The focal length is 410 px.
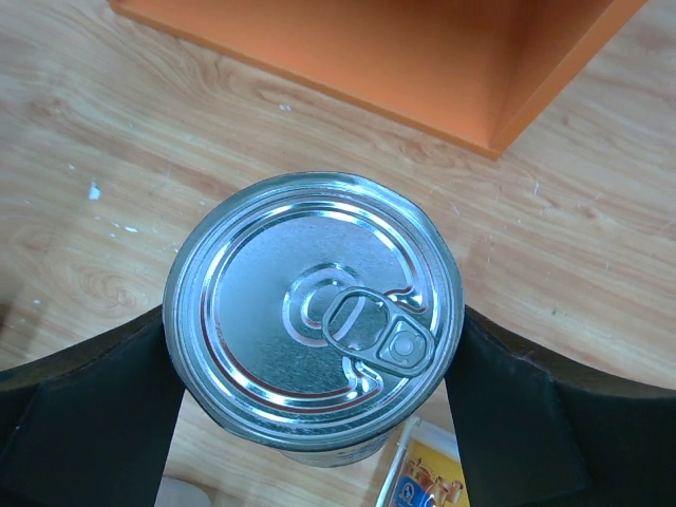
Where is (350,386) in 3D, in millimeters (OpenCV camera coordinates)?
(4, 33, 101)

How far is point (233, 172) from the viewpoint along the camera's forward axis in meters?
0.316

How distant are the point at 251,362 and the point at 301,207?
47mm

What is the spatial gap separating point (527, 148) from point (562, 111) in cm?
5.2

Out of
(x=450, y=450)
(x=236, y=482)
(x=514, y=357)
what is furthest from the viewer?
(x=236, y=482)

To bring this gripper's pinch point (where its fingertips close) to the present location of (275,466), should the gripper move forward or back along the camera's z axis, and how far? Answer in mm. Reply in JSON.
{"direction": "forward", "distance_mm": 116}

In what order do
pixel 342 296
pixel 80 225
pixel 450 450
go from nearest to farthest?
1. pixel 342 296
2. pixel 450 450
3. pixel 80 225

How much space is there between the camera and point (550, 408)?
69mm

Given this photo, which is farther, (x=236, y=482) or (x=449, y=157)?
(x=449, y=157)

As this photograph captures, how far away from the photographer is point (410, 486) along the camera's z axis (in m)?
0.223

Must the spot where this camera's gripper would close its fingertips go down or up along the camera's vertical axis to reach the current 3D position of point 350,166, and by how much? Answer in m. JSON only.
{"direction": "up", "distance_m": 0.086}

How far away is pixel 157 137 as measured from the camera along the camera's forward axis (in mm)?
320

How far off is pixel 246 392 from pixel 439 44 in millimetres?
340

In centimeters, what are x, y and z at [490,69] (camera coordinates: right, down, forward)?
(13.0, -15.2, 34.1)

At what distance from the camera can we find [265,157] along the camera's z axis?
32.1cm

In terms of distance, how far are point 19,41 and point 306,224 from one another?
0.366 metres

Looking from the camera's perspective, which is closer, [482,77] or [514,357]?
[514,357]

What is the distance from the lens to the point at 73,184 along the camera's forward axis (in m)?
0.305

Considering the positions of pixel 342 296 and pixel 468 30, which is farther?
pixel 468 30

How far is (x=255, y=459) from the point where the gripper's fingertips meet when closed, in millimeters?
171

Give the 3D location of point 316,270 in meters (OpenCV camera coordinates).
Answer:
(-0.005, 0.006, 0.116)

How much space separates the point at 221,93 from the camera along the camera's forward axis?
1.093 feet

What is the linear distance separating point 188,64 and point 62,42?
0.105 metres

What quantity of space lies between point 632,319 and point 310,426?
310 millimetres

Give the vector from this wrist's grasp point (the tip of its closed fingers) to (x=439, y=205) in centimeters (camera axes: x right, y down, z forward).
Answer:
(8.8, -5.5, 17.1)

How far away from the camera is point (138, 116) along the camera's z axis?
32.3cm

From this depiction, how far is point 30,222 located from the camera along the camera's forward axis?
0.296 meters
